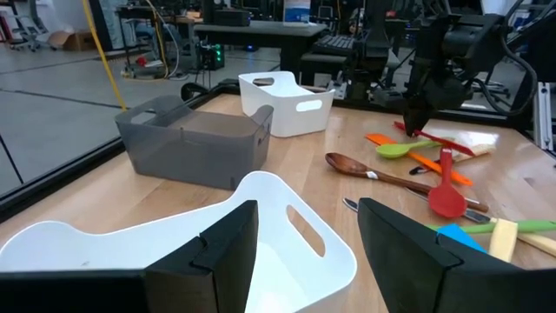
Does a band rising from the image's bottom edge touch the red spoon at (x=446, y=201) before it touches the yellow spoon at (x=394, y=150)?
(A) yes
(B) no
(A) yes
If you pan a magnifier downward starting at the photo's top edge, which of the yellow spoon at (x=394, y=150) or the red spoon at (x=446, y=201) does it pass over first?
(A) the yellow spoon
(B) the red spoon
(A) the yellow spoon
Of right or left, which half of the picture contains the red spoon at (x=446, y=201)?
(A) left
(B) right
(B) right
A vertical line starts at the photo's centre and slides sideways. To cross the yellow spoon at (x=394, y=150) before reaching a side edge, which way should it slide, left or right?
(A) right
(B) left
(A) right
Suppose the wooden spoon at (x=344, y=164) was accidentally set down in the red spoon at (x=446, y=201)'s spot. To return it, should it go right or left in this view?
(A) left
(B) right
(A) left
